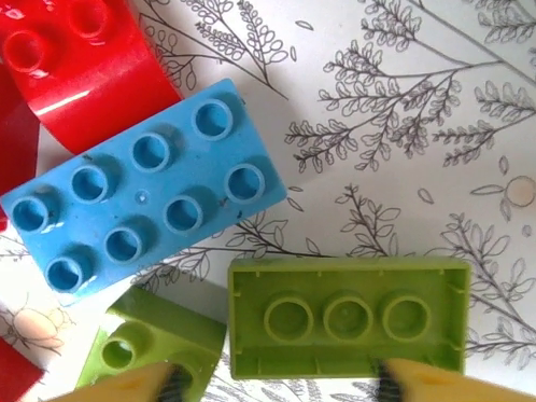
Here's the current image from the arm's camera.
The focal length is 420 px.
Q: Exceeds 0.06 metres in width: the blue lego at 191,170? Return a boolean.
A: False
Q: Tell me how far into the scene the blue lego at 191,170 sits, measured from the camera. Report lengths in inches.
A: ~3.9 inches.
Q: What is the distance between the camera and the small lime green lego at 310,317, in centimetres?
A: ~10.7 centimetres.
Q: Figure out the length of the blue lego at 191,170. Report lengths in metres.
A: ~0.062 metres.
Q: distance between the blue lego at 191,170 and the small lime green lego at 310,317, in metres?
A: ~0.047 metres.
